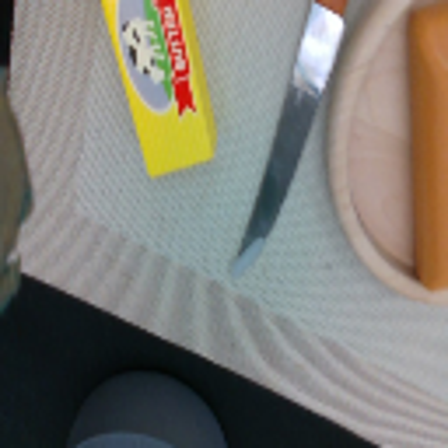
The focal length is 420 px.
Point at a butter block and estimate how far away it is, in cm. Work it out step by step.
Position in the image: (159, 50)
Endpoints: (128, 89), (199, 70)
Size in the image = sqrt((199 - 128)^2 + (89 - 70)^2) = 73 px
Actual size ≈ 3.7 cm
Distance from the camera = focal length * actual size / size in the image = 420 * 3.7 / 73 = 21.3 cm
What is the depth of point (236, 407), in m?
0.31
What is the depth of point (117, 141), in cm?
23.2
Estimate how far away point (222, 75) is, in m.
0.23
